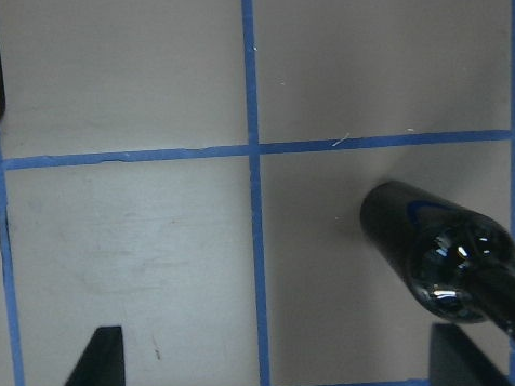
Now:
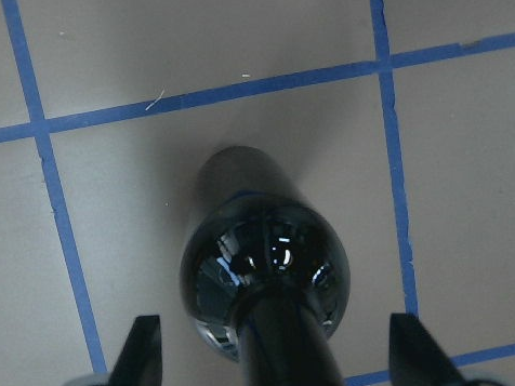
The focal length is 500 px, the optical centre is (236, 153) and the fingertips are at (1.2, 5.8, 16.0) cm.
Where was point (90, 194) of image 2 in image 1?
[283, 203]
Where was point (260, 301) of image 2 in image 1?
[478, 271]
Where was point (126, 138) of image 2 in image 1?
[314, 165]
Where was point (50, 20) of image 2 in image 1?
[276, 74]
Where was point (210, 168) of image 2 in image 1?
[381, 193]
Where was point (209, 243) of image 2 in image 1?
[428, 241]
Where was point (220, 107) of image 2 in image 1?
[387, 150]
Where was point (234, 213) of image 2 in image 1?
[440, 222]
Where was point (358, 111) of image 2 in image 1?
[492, 166]
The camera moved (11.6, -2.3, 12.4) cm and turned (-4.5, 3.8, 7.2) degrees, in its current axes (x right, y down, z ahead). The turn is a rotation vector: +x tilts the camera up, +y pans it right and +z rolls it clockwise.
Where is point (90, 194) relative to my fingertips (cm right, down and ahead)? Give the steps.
In image 1: (283, 203)
Lens distortion: small
With the camera's turn undone = (283, 203) rotated by (4.5, -3.8, -7.2) degrees = (253, 159)
Parallax in x = 253 - 90 = 163 px
Pixels from centre = 253 - 236 = 17 px
Depth = (focal length * move right - pixels from centre * move ahead) / parallax = (500 * 11.6 - 17 * 12.4) / 163 = (5800 - 210.8) / 163 = 5589.2 / 163 = 34.3 cm
Right of the camera = (x - centre x) * depth / focal length = (90 - 236) * 34.3 / 500 = -10.0 cm
Down from the camera = (y - centre y) * depth / focal length = (194 - 153) * 34.3 / 500 = 2.8 cm
From the fingertips = (right, down, depth) - fingertips = (-10.0, 2.8, 34.3) - (1.2, 5.8, 16.0) = (-11.2, -3.0, 18.3) cm
Between the fingers? no
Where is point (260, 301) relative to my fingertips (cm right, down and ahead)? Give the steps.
In image 1: (478, 271)
Lens distortion: small
With the camera's turn undone = (478, 271) rotated by (4.5, -3.8, -7.2) degrees = (445, 200)
Parallax in x = 445 - 260 = 185 px
Pixels from centre = 445 - 236 = 209 px
Depth = (focal length * move right - pixels from centre * move ahead) / parallax = (500 * 11.6 - 209 * 12.4) / 185 = (5800 - 2591.6) / 185 = 3208.4 / 185 = 17.3 cm
Right of the camera = (x - centre x) * depth / focal length = (260 - 236) * 17.3 / 500 = 0.8 cm
Down from the camera = (y - centre y) * depth / focal length = (301 - 153) * 17.3 / 500 = 5.1 cm
From the fingertips = (right, down, depth) - fingertips = (0.8, 5.1, 17.3) - (1.2, 5.8, 16.0) = (-0.4, -0.7, 1.3) cm
Between the fingers? maybe
